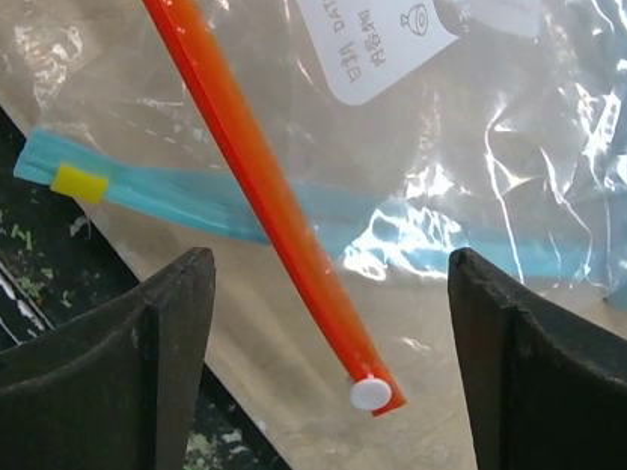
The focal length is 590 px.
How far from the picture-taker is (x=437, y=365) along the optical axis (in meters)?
0.272

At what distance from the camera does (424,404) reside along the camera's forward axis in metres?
0.269

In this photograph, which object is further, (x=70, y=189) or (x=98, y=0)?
(x=98, y=0)

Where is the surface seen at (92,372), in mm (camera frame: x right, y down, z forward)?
(-28, 18, 78)

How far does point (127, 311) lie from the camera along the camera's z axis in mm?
103

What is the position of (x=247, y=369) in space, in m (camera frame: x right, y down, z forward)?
(-0.027, 0.055, 0.248)

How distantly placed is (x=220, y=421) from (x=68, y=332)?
16.7 cm

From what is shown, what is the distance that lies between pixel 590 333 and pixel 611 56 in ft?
0.692

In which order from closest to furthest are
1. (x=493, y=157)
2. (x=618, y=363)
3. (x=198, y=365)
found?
(x=618, y=363) → (x=198, y=365) → (x=493, y=157)

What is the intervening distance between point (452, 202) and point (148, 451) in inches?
6.25

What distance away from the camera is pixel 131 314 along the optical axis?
0.333ft

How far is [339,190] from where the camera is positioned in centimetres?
19.9

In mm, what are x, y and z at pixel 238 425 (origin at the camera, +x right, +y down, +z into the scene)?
(-31, 79, 252)

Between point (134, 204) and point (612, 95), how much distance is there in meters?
0.207

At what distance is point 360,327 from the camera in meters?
0.209

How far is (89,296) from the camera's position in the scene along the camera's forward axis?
23.5 centimetres

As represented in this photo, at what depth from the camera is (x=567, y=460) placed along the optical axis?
0.245 ft

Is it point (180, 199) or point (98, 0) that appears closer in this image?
point (180, 199)

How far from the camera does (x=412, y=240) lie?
8.61 inches

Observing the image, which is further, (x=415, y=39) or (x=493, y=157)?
(x=493, y=157)

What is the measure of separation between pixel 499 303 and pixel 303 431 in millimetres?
168

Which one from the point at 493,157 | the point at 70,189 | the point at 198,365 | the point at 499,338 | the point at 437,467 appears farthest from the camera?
the point at 437,467

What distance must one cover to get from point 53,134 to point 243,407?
13.3 centimetres
